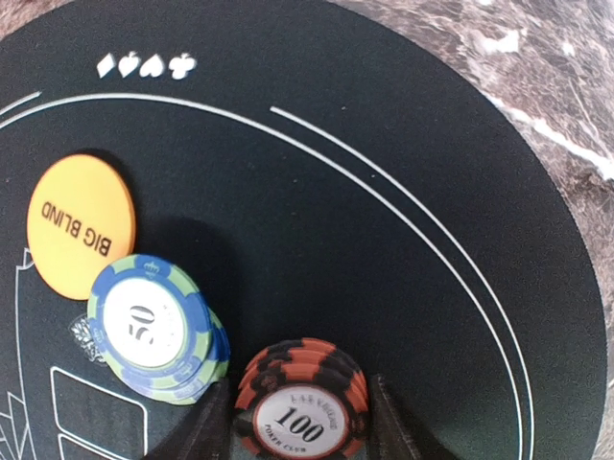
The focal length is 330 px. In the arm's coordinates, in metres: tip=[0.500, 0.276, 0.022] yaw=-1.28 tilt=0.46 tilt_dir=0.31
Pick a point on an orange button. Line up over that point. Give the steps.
Orange button: at (82, 225)
Going straight down, the gripper lands at: (299, 397)
Gap right in the picture: about -0.073 m
Gap up in the picture: about 0.054 m
Picture right, in the arm's axes = (cos(yaw), sin(yaw)) = (cos(-1.28), sin(-1.28)) = (0.287, -0.958)
Picture up, in the arm's axes = (-sin(yaw), cos(yaw)) = (0.958, 0.287)
Move = gap right * picture right + gap up * picture up = -0.073 * (0.287, -0.958) + 0.054 * (0.958, 0.287) = (0.031, 0.085) m
Target = tip + move = (0.500, 0.276) + (0.031, 0.085) = (0.531, 0.361) m
Length of the move = sqrt(0.031^2 + 0.085^2) = 0.090 m
Already lined up (within 0.02 m)? 0.090 >= 0.02, so no
